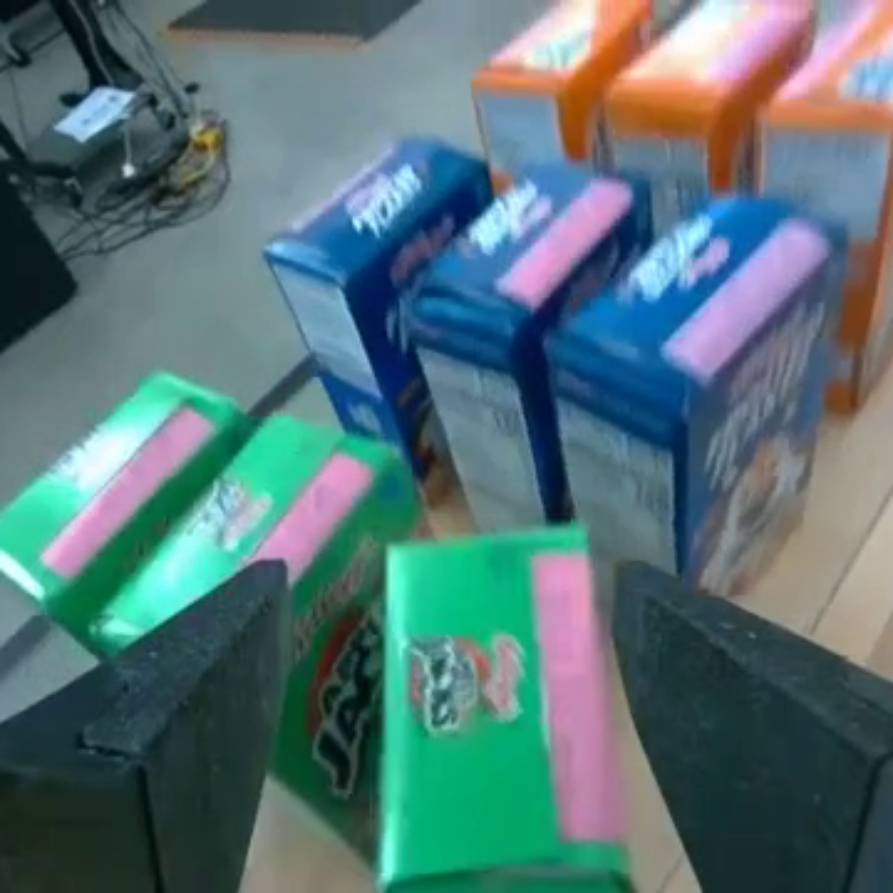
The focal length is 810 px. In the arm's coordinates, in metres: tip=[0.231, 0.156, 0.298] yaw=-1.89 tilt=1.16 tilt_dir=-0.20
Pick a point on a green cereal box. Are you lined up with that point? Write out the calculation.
Green cereal box: at (502, 757)
Going straight down, the gripper lands at: (502, 727)
Error right in the image ≈ 0.000 m
Error up in the image ≈ -0.005 m
Image right, in the arm's axes = (cos(yaw), sin(yaw)) = (cos(-1.89), sin(-1.89)) = (-0.314, -0.949)
Image up, in the arm's axes = (-sin(yaw), cos(yaw)) = (0.949, -0.314)
Move = error right × image right + error up × image up = 0.000 × (-0.314, -0.949) + (-0.005) × (0.949, -0.314) = (-0.005, 0.002) m
New position = tip + move = (0.231, 0.156) + (-0.005, 0.002) = (0.226, 0.158) m
Length of the move = √((-0.005)² + 0.002²) = 0.005 m
Lined up (within 0.02 m)? 0.005 < 0.02, so yes
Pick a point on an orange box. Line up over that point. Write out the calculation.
Orange box: at (864, 120)
Going straight down, the gripper lands at: (502, 727)
Error right in the image ≈ 0.124 m
Error up in the image ≈ 0.166 m
Image right, in the arm's axes = (cos(yaw), sin(yaw)) = (cos(-1.89), sin(-1.89)) = (-0.314, -0.949)
Image up, in the arm's axes = (-sin(yaw), cos(yaw)) = (0.949, -0.314)
Move = error right × image right + error up × image up = 0.124 × (-0.314, -0.949) + 0.166 × (0.949, -0.314) = (0.119, -0.170) m
New position = tip + move = (0.231, 0.156) + (0.119, -0.170) = (0.350, -0.014) m
Length of the move = √(0.119² + (-0.170)²) = 0.208 m
Lined up to begin with (within 0.02 m)? 0.208 ≥ 0.02, so no
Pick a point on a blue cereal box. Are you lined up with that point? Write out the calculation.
Blue cereal box: at (695, 355)
Going straight down, the gripper lands at: (502, 727)
Error right in the image ≈ 0.054 m
Error up in the image ≈ 0.080 m
Image right, in the arm's axes = (cos(yaw), sin(yaw)) = (cos(-1.89), sin(-1.89)) = (-0.314, -0.949)
Image up, in the arm's axes = (-sin(yaw), cos(yaw)) = (0.949, -0.314)
Move = error right × image right + error up × image up = 0.054 × (-0.314, -0.949) + 0.080 × (0.949, -0.314) = (0.059, -0.076) m
New position = tip + move = (0.231, 0.156) + (0.059, -0.076) = (0.290, 0.080) m
Length of the move = √(0.059² + (-0.076)²) = 0.096 m
Lined up (within 0.02 m)? 0.096 ≥ 0.02, so no
